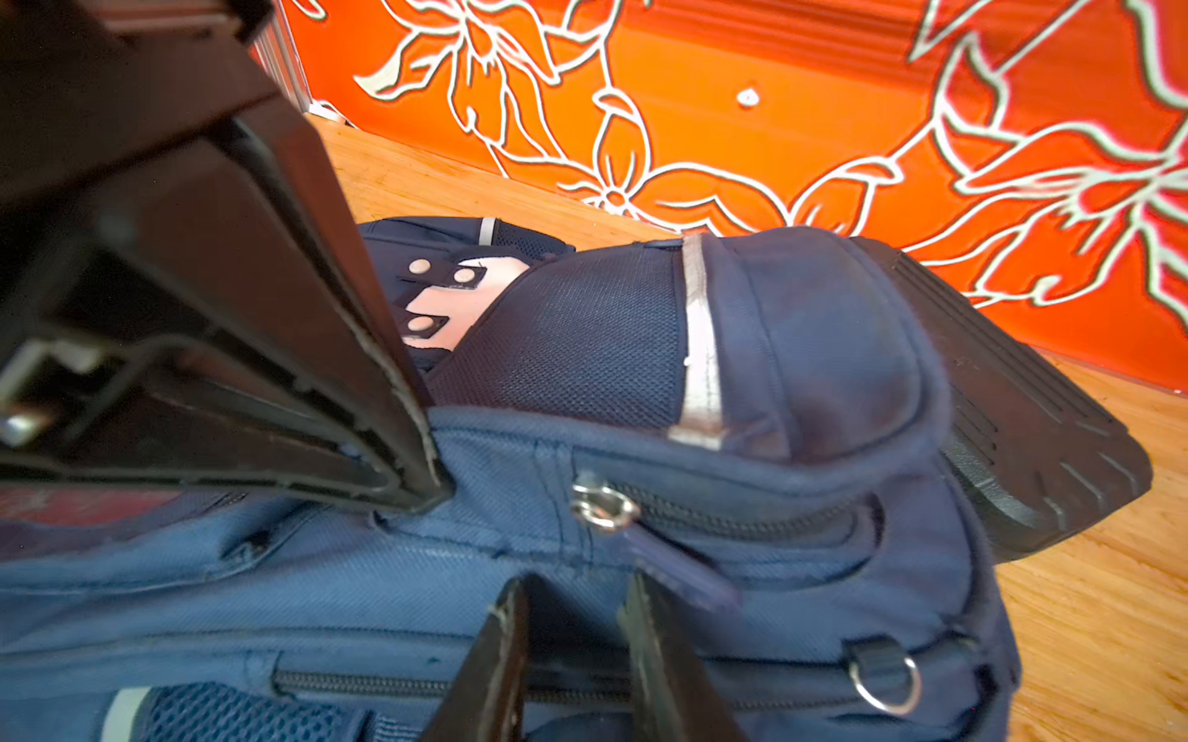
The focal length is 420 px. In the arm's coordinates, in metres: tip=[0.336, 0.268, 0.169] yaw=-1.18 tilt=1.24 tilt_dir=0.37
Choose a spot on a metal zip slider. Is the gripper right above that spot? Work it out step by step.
Metal zip slider: pixel (604, 508)
Spot straight below the gripper: (575, 595)
Gap right in the image ≈ 0.005 m
Gap up in the image ≈ 0.009 m
Image right, in the arm's axes = (cos(yaw), sin(yaw)) = (cos(-1.18), sin(-1.18)) = (0.381, -0.925)
Image up, in the arm's axes = (-sin(yaw), cos(yaw)) = (0.925, 0.381)
Move = gap right × image right + gap up × image up = 0.005 × (0.381, -0.925) + 0.009 × (0.925, 0.381) = (0.010, -0.001) m
Goal = tip + move = (0.336, 0.268) + (0.010, -0.001) = (0.346, 0.267) m
Distance to move = √(0.010² + (-0.001)²) = 0.010 m
Lined up (within 0.02 m)? 0.010 < 0.02, so yes
